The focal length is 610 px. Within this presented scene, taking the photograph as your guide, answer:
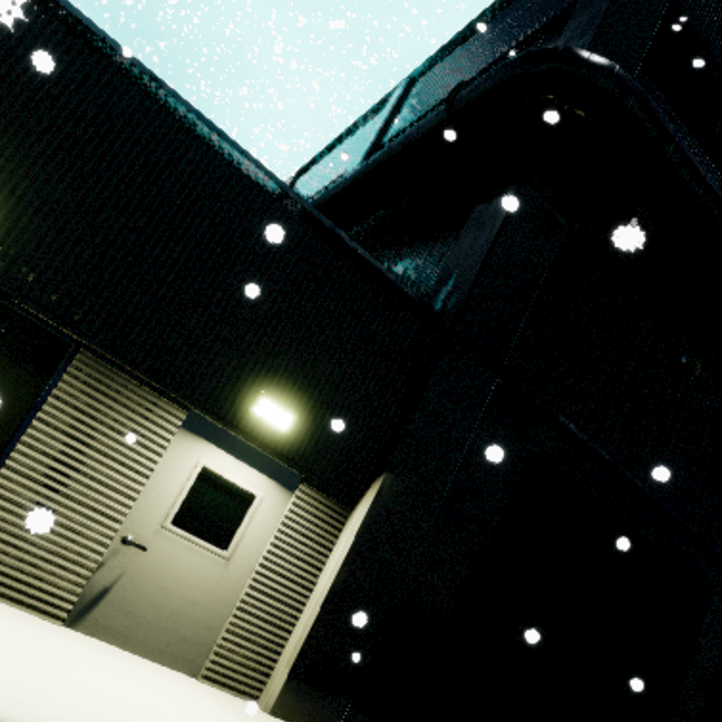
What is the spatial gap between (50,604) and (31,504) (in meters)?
0.94

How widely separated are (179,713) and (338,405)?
11.7ft

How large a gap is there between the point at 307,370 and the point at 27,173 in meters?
3.31

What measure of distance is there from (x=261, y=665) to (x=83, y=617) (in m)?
1.95

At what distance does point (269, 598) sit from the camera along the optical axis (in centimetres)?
645

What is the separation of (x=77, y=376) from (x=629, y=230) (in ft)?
15.9

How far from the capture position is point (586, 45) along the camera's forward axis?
9.63 metres

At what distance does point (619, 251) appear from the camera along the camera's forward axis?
32.4ft

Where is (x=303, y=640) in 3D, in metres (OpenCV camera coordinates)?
(-0.63, 3.07, 6.39)

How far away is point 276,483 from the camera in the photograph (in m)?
6.69

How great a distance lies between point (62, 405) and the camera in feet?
18.4

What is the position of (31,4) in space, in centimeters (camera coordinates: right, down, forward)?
(-305, -324, 586)

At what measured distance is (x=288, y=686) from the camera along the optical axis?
6.25 m

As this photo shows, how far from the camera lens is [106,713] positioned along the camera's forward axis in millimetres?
3937

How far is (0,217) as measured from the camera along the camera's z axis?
5.53 meters

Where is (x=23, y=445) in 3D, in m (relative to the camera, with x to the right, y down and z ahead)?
(-3.08, 0.79, 5.42)

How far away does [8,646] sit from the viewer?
13.8ft

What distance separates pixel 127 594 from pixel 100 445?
1.50 m
